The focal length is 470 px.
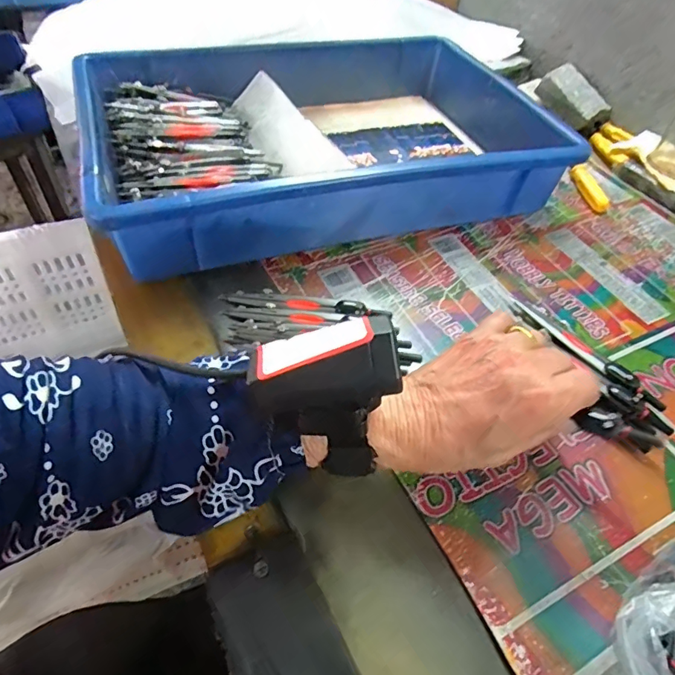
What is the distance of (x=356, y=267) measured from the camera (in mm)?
403

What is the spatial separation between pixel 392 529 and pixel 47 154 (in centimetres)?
89.9

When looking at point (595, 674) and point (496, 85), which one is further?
point (496, 85)

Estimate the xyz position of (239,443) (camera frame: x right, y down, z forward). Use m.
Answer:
(-0.047, 0.051, 0.224)

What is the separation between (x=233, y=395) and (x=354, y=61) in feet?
1.609

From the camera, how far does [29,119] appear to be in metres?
0.762

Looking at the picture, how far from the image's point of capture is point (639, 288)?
41.4 centimetres

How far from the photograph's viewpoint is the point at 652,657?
206 mm

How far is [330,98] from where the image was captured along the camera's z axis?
1.927 feet

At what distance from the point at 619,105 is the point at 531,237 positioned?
29.1cm

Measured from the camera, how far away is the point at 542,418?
23.0 cm

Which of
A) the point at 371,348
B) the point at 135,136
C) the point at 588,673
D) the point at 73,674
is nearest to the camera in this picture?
the point at 371,348

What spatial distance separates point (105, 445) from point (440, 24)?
1.988 feet

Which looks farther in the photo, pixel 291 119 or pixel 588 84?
pixel 588 84

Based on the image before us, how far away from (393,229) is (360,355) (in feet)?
0.808

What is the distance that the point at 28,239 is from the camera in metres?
0.568

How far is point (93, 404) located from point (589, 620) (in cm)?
27.1

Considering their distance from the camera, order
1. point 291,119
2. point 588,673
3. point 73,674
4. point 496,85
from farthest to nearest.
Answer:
point 496,85 > point 291,119 > point 73,674 > point 588,673

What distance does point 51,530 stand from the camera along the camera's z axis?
0.226 m

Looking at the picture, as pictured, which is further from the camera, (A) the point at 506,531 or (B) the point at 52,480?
(A) the point at 506,531

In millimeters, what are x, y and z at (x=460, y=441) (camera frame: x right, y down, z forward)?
(61, 52, 232)

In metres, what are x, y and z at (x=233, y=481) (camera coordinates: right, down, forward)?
(-0.050, 0.069, 0.224)

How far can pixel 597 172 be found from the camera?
52.9 centimetres
